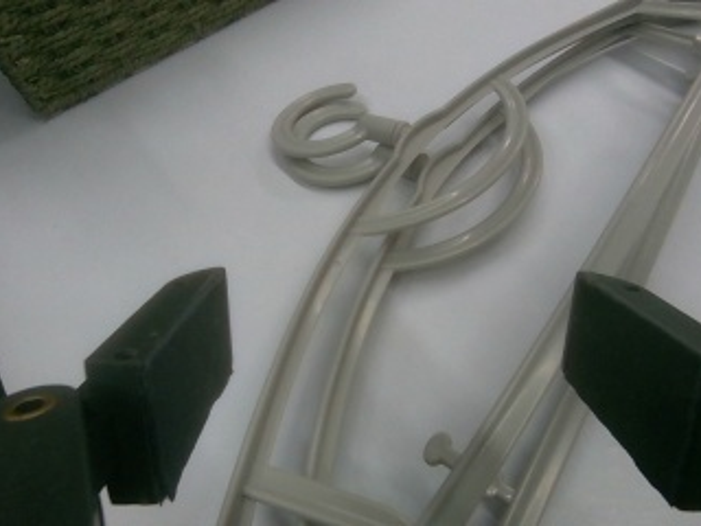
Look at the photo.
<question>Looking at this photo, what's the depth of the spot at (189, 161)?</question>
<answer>About 27 cm</answer>
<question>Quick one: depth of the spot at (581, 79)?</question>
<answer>About 27 cm</answer>
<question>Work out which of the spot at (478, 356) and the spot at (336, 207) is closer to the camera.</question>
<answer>The spot at (478, 356)</answer>
